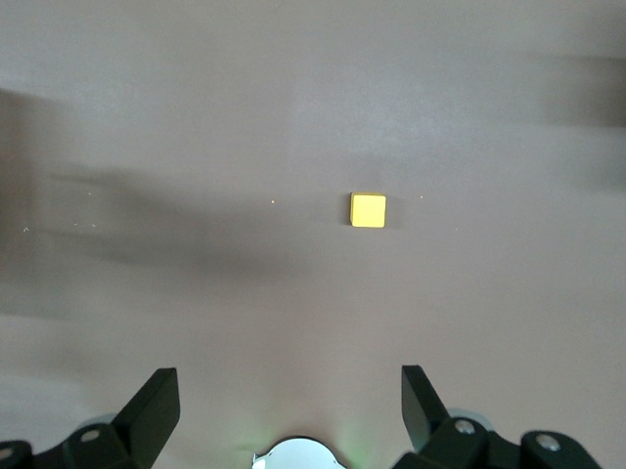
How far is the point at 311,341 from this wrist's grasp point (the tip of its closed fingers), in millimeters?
538

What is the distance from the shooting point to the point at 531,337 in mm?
667

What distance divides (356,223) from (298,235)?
112 mm

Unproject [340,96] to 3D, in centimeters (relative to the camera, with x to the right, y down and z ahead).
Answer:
(4.0, -21.9, 59.1)

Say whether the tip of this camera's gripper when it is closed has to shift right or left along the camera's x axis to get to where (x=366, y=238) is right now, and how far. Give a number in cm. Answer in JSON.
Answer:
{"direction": "right", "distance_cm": 9.7}

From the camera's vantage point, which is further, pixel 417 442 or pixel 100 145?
pixel 100 145

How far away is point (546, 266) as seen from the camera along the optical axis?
25.10 inches

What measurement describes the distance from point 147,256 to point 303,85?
1.295 ft

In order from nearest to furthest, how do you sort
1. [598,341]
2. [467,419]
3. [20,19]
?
[467,419] → [20,19] → [598,341]

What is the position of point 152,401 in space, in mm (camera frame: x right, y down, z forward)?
(-54, 55, 125)

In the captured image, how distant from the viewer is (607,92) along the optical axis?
1.881ft

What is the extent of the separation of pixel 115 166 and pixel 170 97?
0.492ft

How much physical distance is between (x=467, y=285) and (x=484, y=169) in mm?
199

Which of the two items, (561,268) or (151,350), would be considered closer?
(561,268)

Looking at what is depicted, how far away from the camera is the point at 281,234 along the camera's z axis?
0.644 meters

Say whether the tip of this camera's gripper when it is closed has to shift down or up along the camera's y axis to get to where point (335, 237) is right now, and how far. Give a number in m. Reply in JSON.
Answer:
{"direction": "up", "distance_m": 0.057}

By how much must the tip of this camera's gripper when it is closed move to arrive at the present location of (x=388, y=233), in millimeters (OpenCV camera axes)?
(134, -65, 473)

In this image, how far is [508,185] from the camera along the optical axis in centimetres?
61.0

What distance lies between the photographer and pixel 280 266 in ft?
2.155

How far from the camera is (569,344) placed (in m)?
0.667

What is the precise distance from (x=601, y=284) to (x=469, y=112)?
375 millimetres

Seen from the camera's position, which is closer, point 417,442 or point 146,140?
point 417,442

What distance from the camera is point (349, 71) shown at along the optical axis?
0.582 meters

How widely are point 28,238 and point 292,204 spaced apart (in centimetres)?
47.5

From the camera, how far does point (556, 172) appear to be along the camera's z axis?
1.978 ft

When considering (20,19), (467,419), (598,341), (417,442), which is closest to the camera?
(467,419)

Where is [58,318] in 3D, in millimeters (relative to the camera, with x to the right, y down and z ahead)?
(-478, 153, 696)
